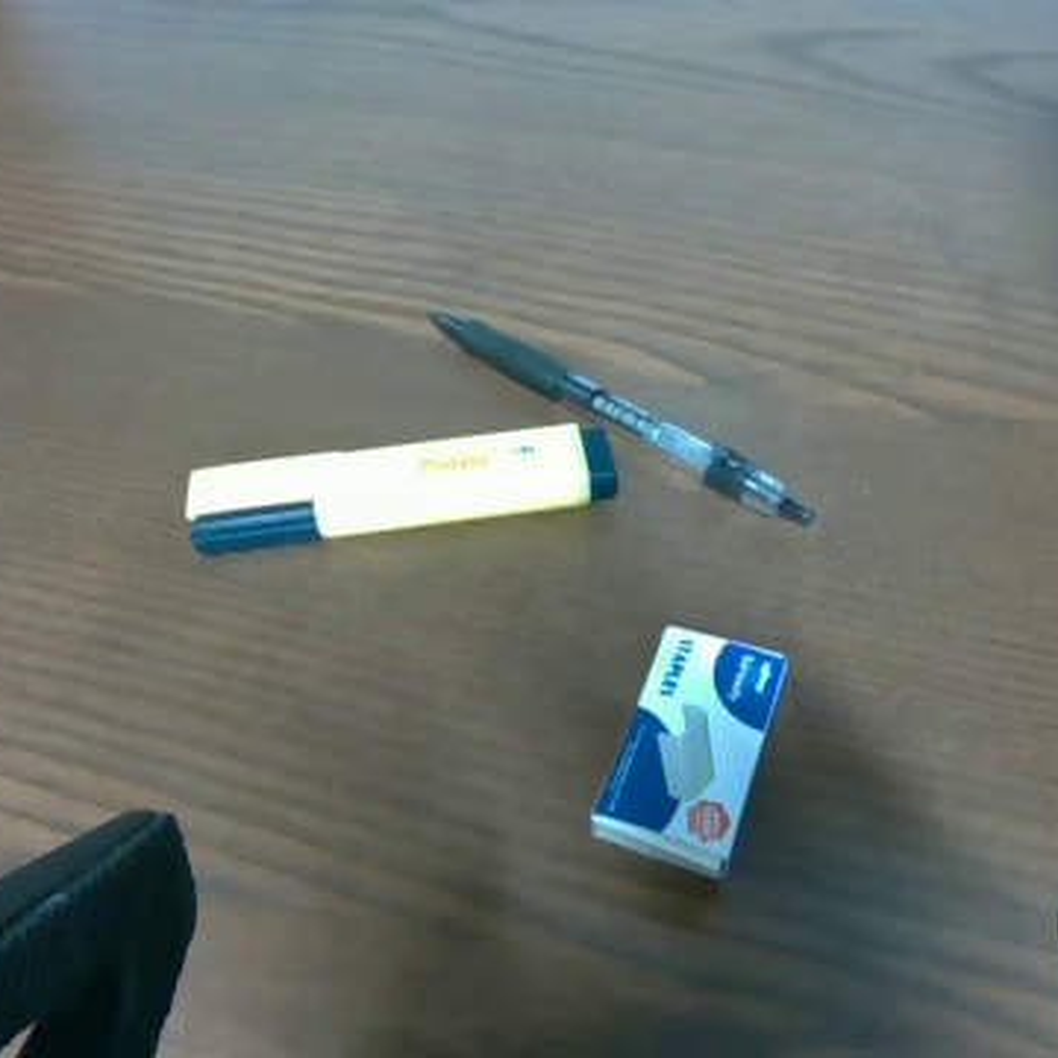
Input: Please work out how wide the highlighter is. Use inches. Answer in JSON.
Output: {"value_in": 0.9}
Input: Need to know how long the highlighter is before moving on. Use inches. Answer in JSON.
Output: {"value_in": 4.6}
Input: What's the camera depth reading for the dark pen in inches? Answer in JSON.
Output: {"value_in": 11.0}
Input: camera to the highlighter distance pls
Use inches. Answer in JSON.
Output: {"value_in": 10.2}
